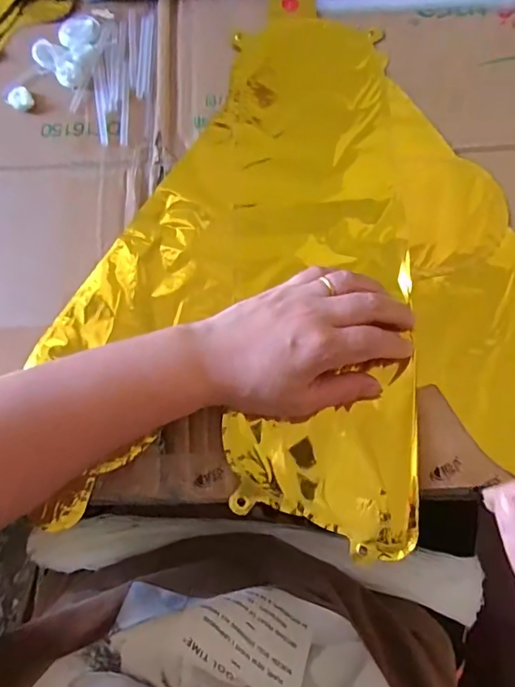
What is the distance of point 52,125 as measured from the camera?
15.58 inches

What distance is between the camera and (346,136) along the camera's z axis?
0.379m

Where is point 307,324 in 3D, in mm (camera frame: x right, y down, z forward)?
(30, -11, 289)

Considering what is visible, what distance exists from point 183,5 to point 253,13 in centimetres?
6.5

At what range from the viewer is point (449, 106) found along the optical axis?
389 mm

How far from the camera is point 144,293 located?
35.1 centimetres

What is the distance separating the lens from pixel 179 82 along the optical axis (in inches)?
15.89

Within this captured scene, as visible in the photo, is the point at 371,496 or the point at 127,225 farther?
the point at 127,225

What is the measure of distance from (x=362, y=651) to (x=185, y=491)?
0.566 feet

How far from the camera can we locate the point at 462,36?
1.338ft

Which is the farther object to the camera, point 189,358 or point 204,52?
point 204,52

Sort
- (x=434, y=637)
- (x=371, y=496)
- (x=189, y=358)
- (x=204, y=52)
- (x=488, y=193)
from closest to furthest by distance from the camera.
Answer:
(x=189, y=358) < (x=371, y=496) < (x=488, y=193) < (x=204, y=52) < (x=434, y=637)

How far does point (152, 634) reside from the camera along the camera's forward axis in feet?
0.899

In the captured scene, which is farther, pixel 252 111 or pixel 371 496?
pixel 252 111

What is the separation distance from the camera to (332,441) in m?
0.325

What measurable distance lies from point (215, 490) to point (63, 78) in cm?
35.2

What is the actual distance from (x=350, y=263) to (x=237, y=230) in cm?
8.7

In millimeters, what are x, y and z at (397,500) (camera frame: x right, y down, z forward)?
(89, 100, 310)

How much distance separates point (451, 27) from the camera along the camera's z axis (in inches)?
16.14

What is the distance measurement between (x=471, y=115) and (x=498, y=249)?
4.68 inches

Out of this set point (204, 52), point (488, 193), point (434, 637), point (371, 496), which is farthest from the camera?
point (434, 637)

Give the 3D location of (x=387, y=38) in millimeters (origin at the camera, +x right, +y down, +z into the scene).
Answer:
(109, -254, 405)

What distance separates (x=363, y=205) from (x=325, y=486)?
203 millimetres
